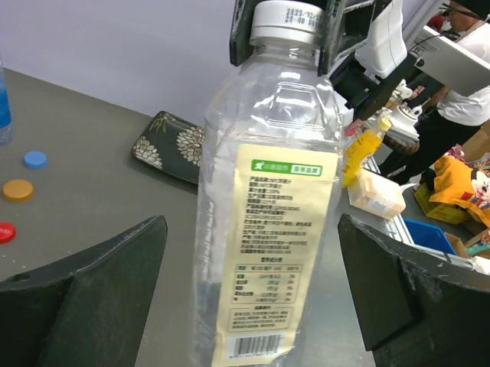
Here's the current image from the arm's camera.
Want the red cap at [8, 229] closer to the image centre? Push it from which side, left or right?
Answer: left
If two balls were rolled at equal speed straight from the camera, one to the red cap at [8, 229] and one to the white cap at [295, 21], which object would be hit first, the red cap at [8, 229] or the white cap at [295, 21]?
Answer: the white cap
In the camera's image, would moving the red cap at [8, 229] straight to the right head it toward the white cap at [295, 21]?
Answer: yes
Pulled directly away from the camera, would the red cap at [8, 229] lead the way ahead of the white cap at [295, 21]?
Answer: yes
